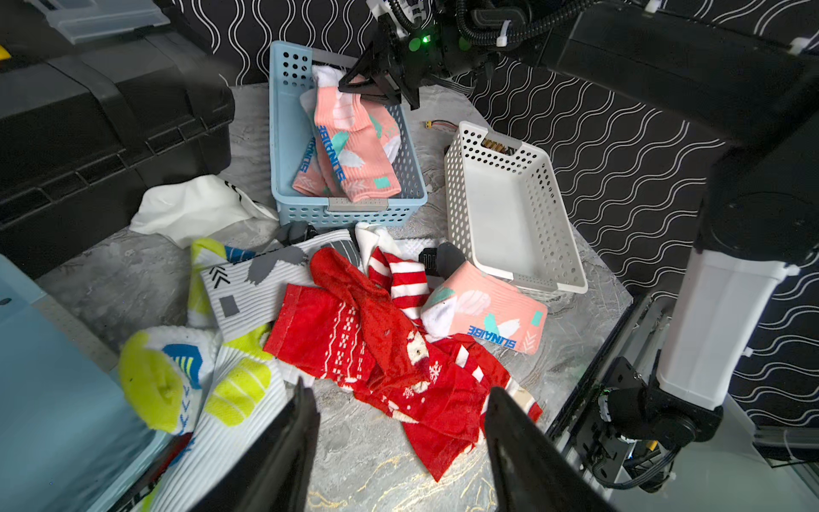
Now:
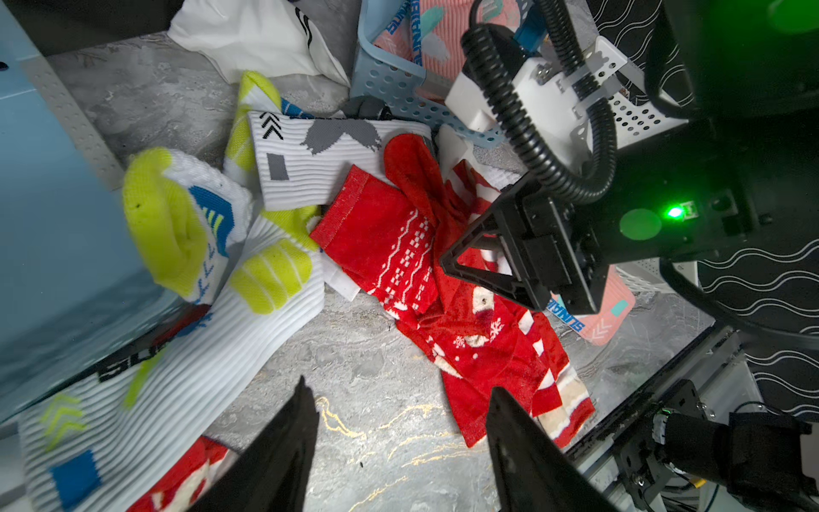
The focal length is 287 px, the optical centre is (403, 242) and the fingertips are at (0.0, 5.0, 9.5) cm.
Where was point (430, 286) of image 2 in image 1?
[366, 357]
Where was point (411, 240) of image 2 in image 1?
[344, 326]
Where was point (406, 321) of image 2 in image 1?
[359, 390]
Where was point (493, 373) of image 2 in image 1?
[440, 409]
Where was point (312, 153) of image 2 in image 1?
[255, 285]
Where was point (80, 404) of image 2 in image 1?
out of view
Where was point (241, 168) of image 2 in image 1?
[201, 314]
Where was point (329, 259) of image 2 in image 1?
[282, 362]
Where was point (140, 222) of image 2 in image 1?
[133, 390]
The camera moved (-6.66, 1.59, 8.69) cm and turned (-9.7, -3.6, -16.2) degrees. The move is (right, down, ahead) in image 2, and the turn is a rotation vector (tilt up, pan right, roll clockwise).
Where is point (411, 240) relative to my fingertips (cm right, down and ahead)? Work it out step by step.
In image 1: (344, 326)
Lens distortion: small
With the camera's turn undone = (344, 326) rotated by (9.7, 3.6, 16.2) degrees = (350, 259)
Shift in x = 350 - 411 = -61 px
Pixels from centre = 350 - 403 = -53 px
Depth = (focal length · move right - pixels from centre · move ahead) / shift = (287 · (-6.66) - (-53) · 8.69) / (-61) = (-1911.42 - (-460.57)) / (-61) = -1450.85 / (-61) = 23.8 cm
Right of the camera = (x - centre x) · depth / focal length = (411 - 403) · 23.8 / 287 = 0.7 cm
Down from the camera = (y - centre y) · depth / focal length = (240 - 242) · 23.8 / 287 = -0.2 cm
Offset = (right, down, depth) - fingertips = (0.7, -0.2, 23.8) - (0.0, 5.0, 9.5) = (0.7, -5.2, 14.3) cm
Between the fingers? no
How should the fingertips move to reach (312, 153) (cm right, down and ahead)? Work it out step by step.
In image 1: (255, 285)
Lens distortion: small, but non-square pixels can throw off triangulation
Depth by eye ≈ 24.4 cm
Right of the camera ≈ -7.7 cm
Down from the camera ≈ -7.1 cm
Offset = (right, down, depth) - fingertips = (-7.7, -7.1, 24.4) - (0.0, 5.0, 9.5) = (-7.7, -12.1, 14.9) cm
Between the fingers? no
